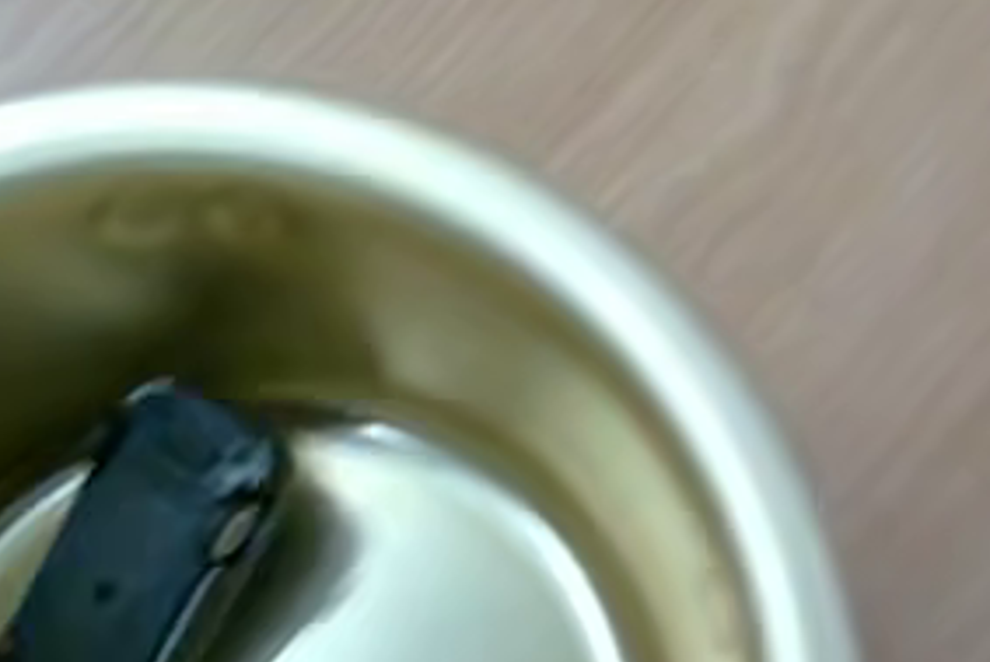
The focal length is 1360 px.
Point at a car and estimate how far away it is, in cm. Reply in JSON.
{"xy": [131, 586], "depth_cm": 19.9}
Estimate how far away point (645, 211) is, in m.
0.243
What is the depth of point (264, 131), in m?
0.168
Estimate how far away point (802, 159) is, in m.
0.246
